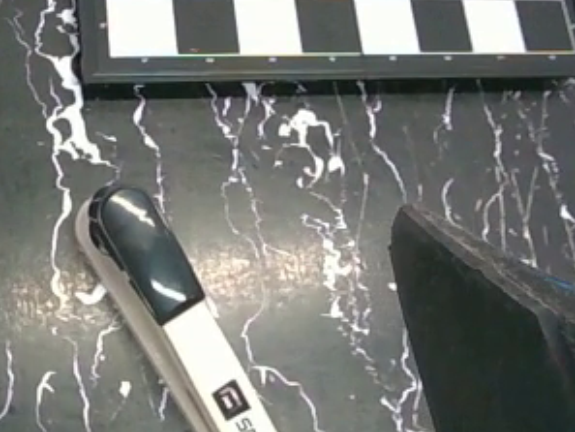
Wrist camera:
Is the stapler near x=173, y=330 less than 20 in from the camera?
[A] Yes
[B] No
[A]
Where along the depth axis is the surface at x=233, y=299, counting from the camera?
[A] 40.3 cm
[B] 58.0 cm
[A]
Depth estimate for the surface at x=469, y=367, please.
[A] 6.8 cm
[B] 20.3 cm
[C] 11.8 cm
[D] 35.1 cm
[C]
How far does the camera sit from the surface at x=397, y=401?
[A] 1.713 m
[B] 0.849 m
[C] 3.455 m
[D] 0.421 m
[D]
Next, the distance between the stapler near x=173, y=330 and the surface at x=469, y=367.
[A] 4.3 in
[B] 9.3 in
[B]
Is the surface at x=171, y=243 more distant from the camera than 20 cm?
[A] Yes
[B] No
[A]
